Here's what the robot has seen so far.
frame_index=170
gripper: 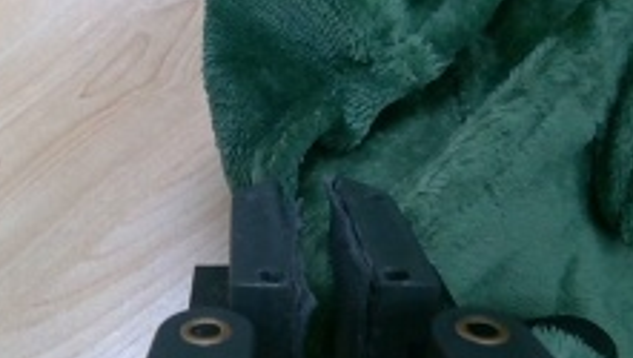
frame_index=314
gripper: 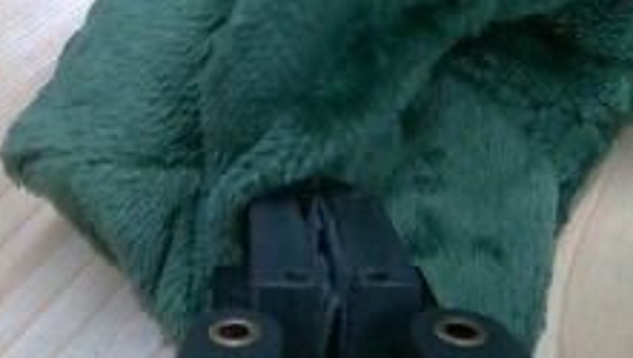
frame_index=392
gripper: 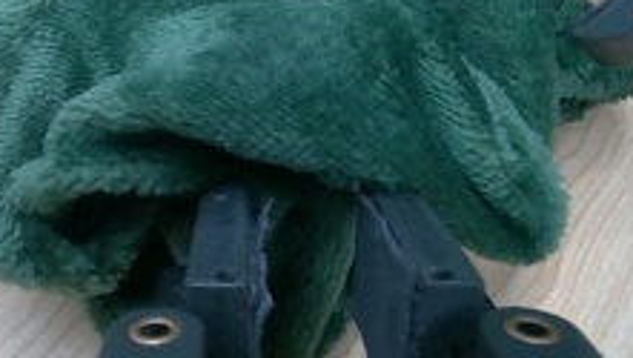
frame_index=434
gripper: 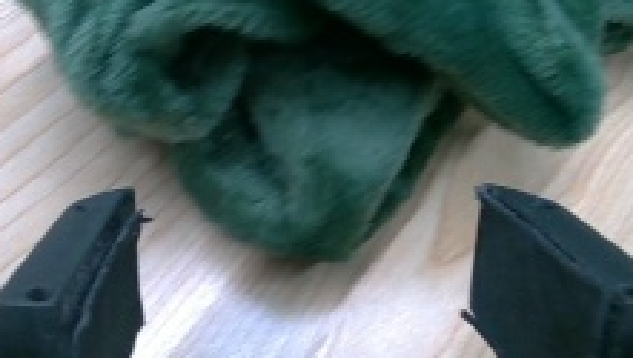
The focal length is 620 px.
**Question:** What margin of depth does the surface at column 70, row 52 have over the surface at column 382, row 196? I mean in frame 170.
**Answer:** about 13.0 cm

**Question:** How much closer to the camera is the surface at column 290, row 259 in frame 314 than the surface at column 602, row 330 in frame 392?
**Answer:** 6.2 cm

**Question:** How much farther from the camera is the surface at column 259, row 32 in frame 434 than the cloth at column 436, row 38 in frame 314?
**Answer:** 2.4 cm

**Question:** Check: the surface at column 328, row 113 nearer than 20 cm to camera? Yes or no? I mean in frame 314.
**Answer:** yes

